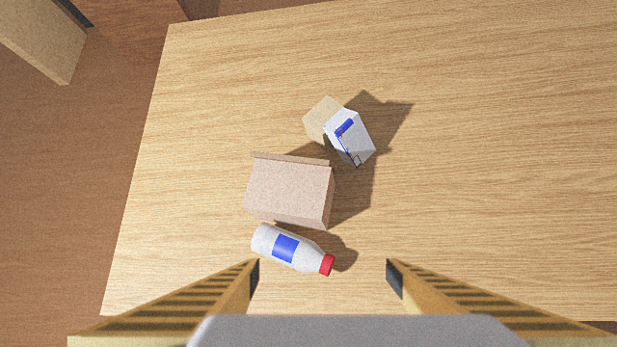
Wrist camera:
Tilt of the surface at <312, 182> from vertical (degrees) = 90
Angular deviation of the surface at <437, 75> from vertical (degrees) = 90
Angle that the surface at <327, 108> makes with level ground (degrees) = 0
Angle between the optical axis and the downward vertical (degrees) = 25
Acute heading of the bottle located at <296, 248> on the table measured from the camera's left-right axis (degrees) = 23
